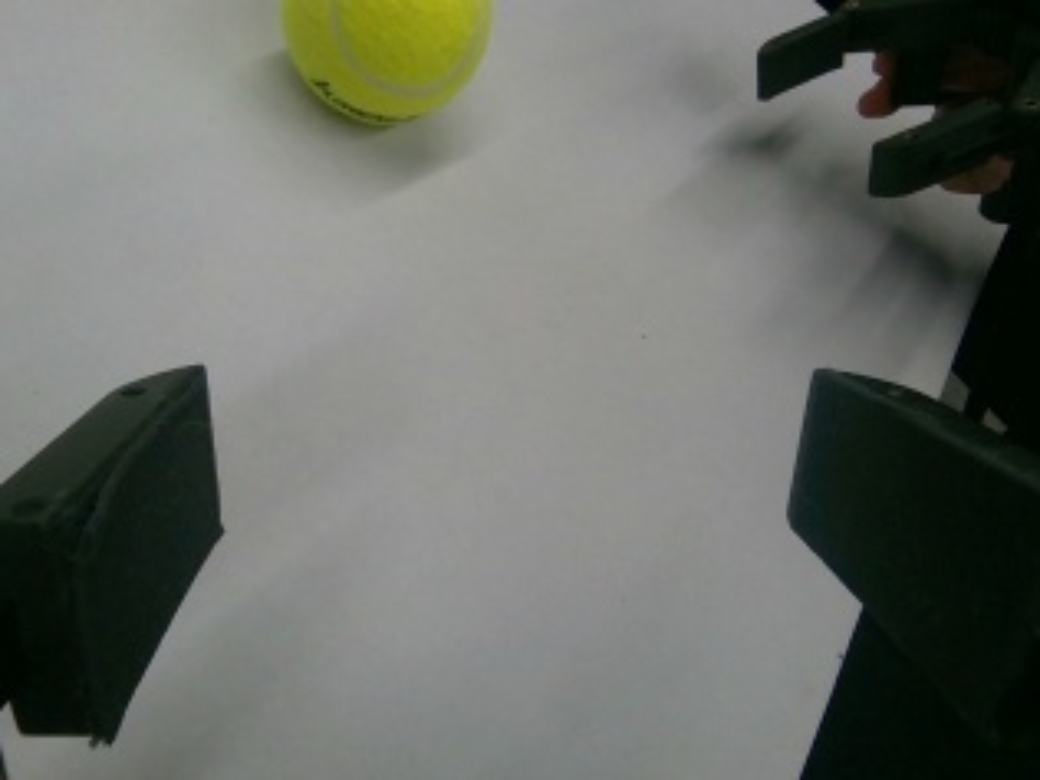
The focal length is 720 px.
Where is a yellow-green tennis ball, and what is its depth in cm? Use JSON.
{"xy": [386, 54], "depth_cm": 20.8}
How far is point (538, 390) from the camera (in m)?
0.226
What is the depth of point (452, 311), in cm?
22.7
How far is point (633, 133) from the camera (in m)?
0.313
